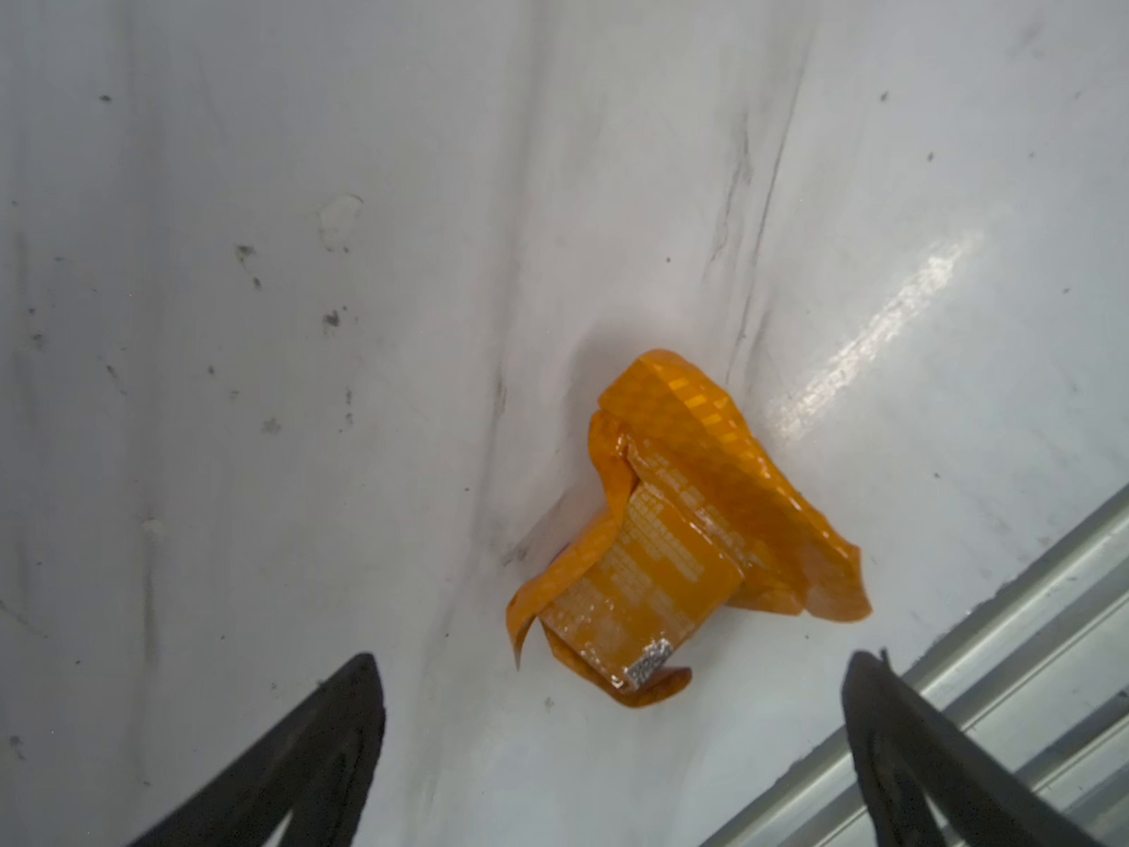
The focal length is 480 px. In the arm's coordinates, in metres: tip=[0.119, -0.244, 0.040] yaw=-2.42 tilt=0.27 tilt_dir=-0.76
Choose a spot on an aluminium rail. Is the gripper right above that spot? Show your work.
Aluminium rail: at (1117, 622)
Going straight down, the gripper lands at: (616, 646)
Gap right in the image ≈ 0.131 m
Gap up in the image ≈ -0.007 m (measured parallel to the ground, though from here the point appears above the landing spot)
Image right, in the arm's axes = (cos(yaw), sin(yaw)) = (cos(-2.42), sin(-2.42)) = (-0.751, -0.661)
Image up, in the arm's axes = (-sin(yaw), cos(yaw)) = (0.661, -0.751)
Move = gap right × image right + gap up × image up = 0.131 × (-0.751, -0.661) + (-0.007) × (0.661, -0.751) = (-0.103, -0.081) m
New position = tip + move = (0.119, -0.244) + (-0.103, -0.081) = (0.016, -0.325) m
Length of the move = √((-0.103)² + (-0.081)²) = 0.131 m
Lined up (within 0.02 m)? 0.131 ≥ 0.02, so no
